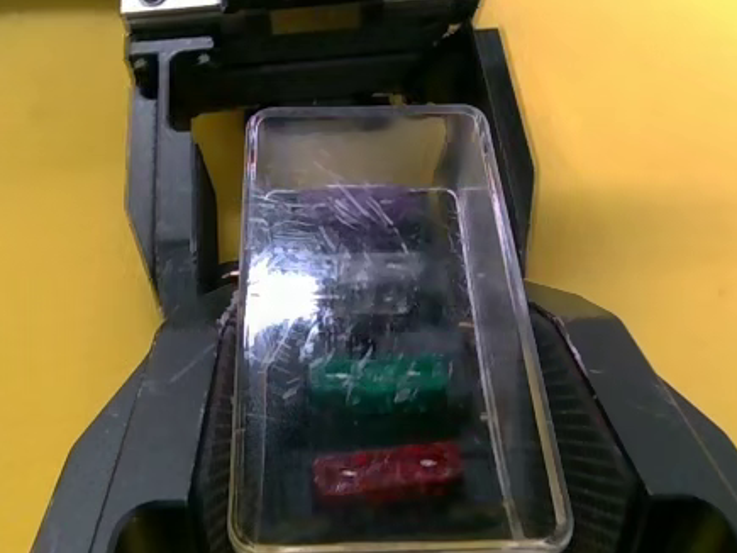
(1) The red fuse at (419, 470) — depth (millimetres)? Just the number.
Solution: 75
